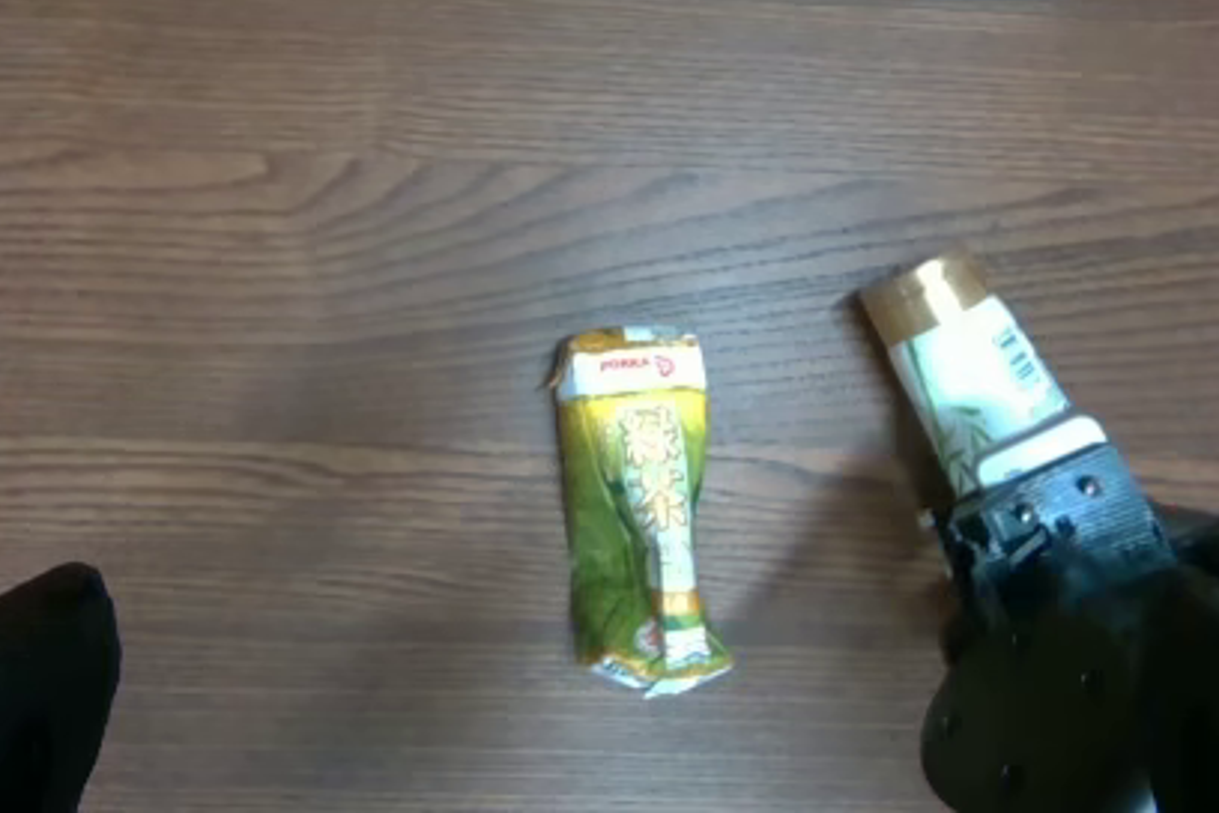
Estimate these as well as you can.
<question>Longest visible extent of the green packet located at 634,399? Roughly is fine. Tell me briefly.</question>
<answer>Maybe 14 centimetres.</answer>
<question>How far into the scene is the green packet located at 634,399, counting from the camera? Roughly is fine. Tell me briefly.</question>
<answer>37 centimetres or so.</answer>
